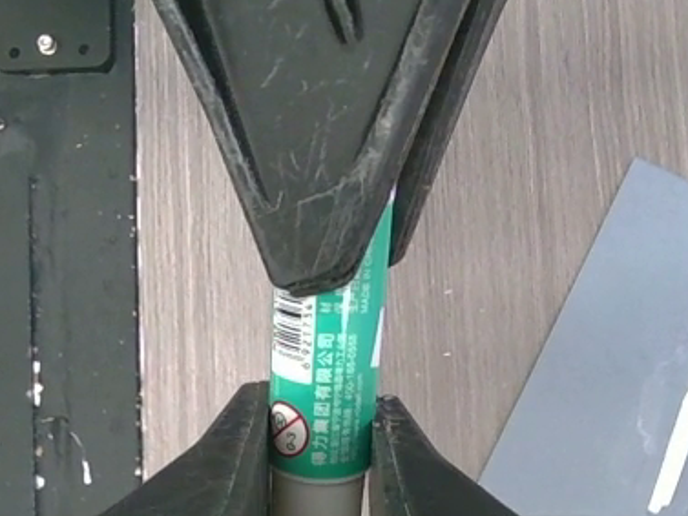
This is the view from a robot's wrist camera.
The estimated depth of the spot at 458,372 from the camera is 39.5 centimeters.
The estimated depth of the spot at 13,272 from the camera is 40.3 centimeters.
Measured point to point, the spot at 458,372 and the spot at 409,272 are 6.2 centimeters apart.
